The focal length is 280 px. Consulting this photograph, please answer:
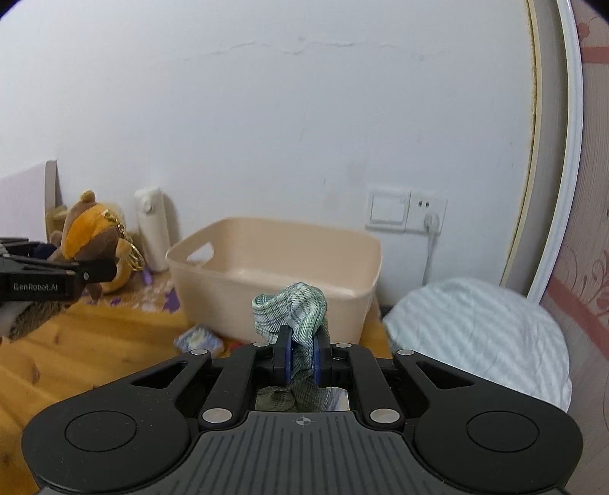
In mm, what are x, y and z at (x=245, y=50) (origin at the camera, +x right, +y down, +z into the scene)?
(-105, -407, 412)

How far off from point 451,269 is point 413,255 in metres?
0.11

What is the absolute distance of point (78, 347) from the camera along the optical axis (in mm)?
345

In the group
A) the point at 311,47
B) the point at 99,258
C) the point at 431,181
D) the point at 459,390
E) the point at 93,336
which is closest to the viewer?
the point at 459,390

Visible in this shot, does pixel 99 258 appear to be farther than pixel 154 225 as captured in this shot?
No

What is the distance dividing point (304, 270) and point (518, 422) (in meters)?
0.48

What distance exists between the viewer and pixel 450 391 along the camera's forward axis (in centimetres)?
6.2

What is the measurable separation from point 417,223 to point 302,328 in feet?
1.67

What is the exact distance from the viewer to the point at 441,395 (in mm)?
61

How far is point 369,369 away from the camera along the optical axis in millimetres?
80

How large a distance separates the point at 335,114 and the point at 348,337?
390 mm

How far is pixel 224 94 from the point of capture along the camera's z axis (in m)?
0.46

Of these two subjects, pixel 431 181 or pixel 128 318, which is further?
pixel 431 181

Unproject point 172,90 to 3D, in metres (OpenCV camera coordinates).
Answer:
(-0.258, -0.354, 0.447)

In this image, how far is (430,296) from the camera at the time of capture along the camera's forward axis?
19.18 inches

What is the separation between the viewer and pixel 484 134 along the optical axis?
17.93 inches

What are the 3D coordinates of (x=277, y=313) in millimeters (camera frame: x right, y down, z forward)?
(-11, 20, 127)

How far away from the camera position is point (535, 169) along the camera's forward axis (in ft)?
1.49

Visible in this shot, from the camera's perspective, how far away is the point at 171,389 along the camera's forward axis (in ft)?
0.21

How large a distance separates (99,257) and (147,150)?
0.43 meters

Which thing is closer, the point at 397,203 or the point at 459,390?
the point at 459,390

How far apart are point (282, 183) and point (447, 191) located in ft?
1.11

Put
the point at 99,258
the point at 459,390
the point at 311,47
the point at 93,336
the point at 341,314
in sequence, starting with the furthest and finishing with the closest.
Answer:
the point at 311,47, the point at 93,336, the point at 341,314, the point at 99,258, the point at 459,390
